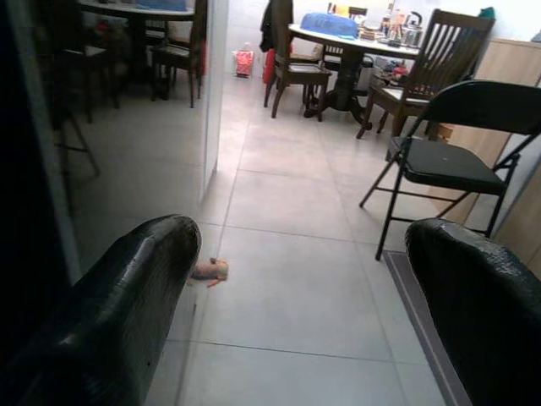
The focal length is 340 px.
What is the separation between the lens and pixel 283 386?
2.969 feet

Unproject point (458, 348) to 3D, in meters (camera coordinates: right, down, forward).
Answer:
(0.043, 0.034, 0.078)

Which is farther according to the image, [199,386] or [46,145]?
[199,386]

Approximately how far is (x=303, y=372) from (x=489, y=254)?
38.92 inches

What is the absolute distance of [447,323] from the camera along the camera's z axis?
0.270 feet

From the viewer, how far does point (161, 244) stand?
7.8 cm

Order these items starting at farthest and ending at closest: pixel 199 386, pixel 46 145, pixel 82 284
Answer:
pixel 199 386 > pixel 46 145 > pixel 82 284

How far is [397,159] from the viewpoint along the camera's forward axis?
142.5 cm

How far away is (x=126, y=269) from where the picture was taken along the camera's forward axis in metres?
0.067

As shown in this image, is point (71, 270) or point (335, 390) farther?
point (335, 390)

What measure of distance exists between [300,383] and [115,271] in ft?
3.212

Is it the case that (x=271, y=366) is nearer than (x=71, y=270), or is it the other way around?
(x=71, y=270)

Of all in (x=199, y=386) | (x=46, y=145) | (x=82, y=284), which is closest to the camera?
(x=82, y=284)

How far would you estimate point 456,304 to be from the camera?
0.259 ft

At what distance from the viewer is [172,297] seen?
85 mm

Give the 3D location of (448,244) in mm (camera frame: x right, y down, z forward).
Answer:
(43, 11, 83)

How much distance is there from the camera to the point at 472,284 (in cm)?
7.4

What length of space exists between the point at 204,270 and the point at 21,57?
110.4 centimetres

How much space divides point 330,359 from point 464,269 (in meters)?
1.023

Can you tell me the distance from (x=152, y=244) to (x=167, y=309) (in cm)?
1.8

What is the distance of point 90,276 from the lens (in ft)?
0.221

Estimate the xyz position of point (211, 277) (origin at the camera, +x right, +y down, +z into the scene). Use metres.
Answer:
(-0.211, 0.270, 1.188)

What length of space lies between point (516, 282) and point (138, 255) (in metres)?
0.074
